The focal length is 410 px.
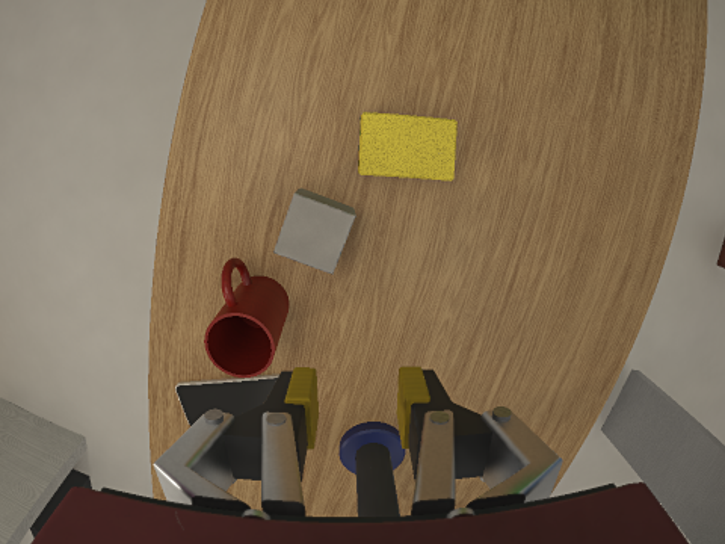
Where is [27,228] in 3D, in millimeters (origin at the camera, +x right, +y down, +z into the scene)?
(-1271, -156, 1165)

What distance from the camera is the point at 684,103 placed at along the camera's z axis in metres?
0.411

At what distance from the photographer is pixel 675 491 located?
1.012 metres

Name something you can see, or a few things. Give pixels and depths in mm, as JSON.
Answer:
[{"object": "phone", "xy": [224, 395], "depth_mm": 485}, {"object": "sponge", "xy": [407, 147], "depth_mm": 391}, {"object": "mug", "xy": [243, 336], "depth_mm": 433}, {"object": "cube", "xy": [314, 230], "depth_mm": 377}]

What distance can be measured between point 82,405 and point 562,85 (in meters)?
1.921

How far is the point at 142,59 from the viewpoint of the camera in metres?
1.041

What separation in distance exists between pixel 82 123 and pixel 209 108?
3.580 ft

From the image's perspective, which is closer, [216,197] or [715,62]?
[216,197]

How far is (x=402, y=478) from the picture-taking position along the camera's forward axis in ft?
1.804

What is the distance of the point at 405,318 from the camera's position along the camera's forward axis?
474 millimetres

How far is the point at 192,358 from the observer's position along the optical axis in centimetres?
47.7

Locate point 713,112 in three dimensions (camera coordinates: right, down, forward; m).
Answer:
(1.500, -0.657, 1.167)

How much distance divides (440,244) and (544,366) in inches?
9.26

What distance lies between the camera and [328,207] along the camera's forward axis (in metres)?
0.372

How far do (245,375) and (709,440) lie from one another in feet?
4.990

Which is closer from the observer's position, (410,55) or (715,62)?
(410,55)

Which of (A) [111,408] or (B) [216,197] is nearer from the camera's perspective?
(B) [216,197]

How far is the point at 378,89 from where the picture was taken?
15.73 inches
